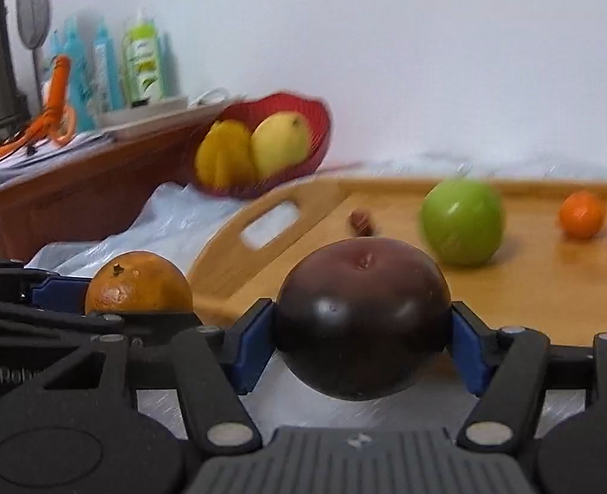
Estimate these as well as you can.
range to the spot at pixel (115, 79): 72.5 centimeters
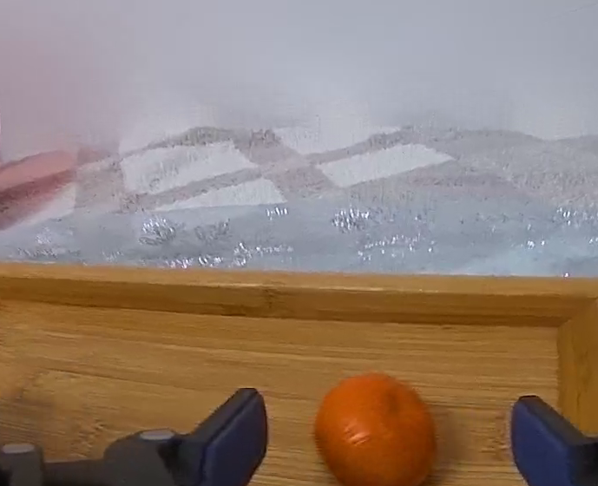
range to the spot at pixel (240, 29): 52.5 centimeters
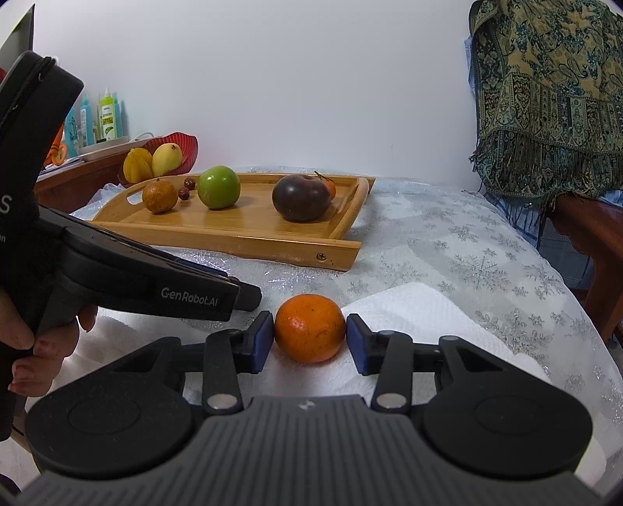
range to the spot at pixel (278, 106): 70.9 centimeters
